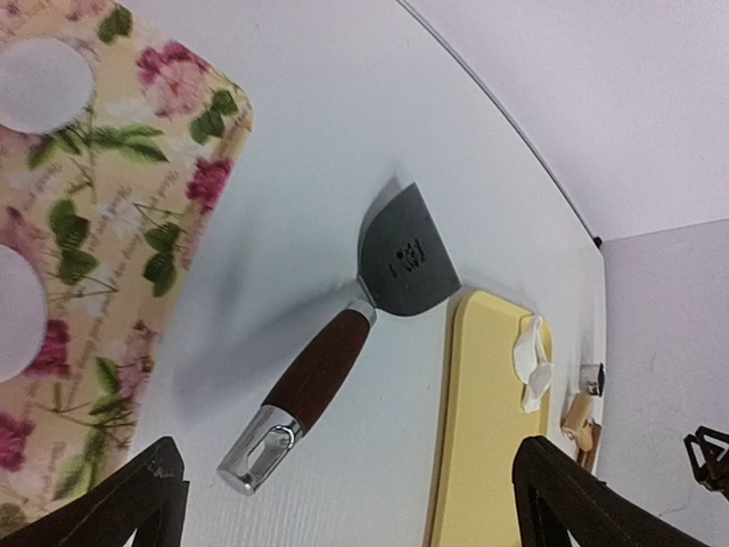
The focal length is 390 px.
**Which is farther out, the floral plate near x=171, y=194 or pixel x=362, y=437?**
Looks like pixel x=362, y=437.

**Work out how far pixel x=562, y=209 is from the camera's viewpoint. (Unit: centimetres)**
The camera is 59.5 centimetres from pixel x=562, y=209.

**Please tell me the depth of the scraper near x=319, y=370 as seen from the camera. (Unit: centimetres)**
It's 17.2 centimetres away.

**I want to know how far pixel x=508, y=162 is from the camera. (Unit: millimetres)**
455 millimetres or so.

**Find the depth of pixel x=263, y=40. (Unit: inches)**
That's 8.8 inches.

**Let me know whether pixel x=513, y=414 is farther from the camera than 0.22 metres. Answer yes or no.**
Yes.

